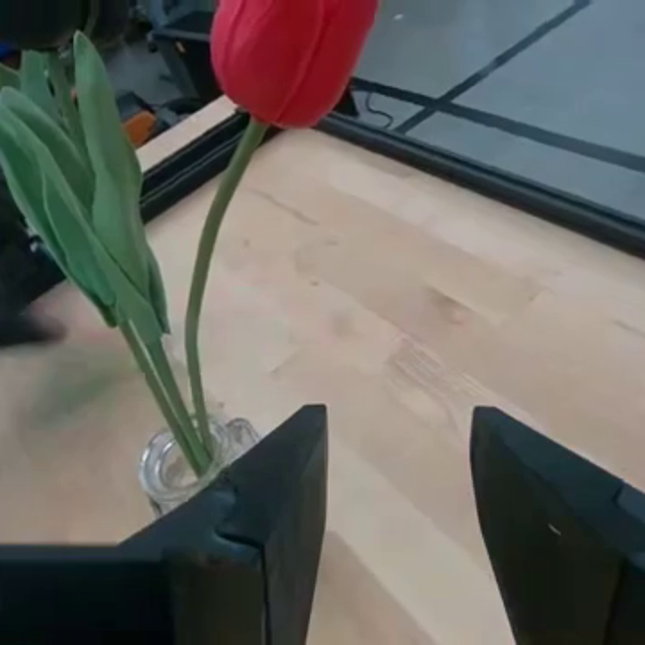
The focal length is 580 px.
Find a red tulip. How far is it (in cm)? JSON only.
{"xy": [287, 43], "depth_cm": 12.8}
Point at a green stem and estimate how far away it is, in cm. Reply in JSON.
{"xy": [176, 421], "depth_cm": 26.0}
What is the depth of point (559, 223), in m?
0.47
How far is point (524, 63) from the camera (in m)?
2.37
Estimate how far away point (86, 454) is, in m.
0.45
